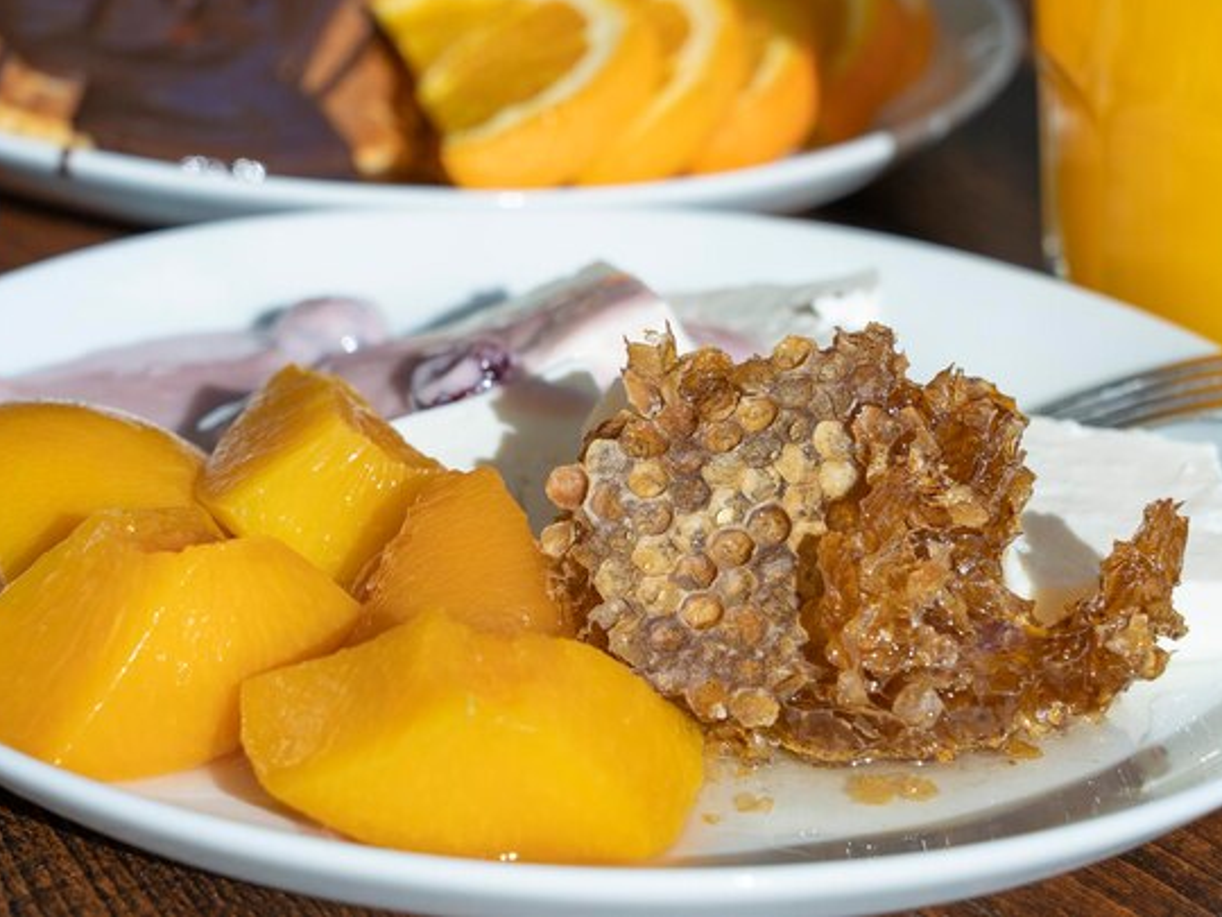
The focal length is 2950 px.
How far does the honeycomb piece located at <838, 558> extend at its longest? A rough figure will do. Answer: 8 cm.
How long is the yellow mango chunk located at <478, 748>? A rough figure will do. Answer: 5 cm.
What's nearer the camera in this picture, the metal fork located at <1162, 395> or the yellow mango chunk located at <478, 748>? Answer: The yellow mango chunk.
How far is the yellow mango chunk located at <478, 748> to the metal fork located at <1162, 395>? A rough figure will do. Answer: 15 cm.
